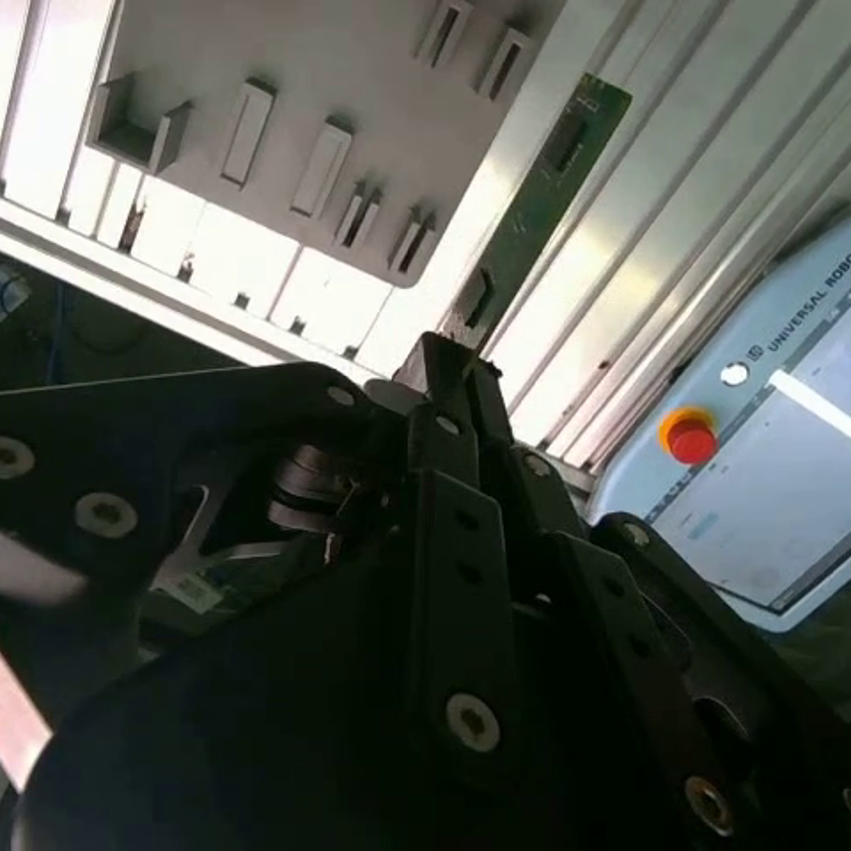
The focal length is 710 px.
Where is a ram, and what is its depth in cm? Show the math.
Pixel: (539, 199)
Edges: (513, 199), (557, 225)
Size in pixels = sqrt((557 - 513)^2 + (225 - 199)^2) = 51 px
Actual size: about 1.3 cm
Distance from the camera = focal length * actual size / size in pixels = 710 * 1.3 / 51 = 18.1 cm
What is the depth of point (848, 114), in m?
0.396
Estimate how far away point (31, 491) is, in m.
0.072
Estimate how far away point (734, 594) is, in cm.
56.1
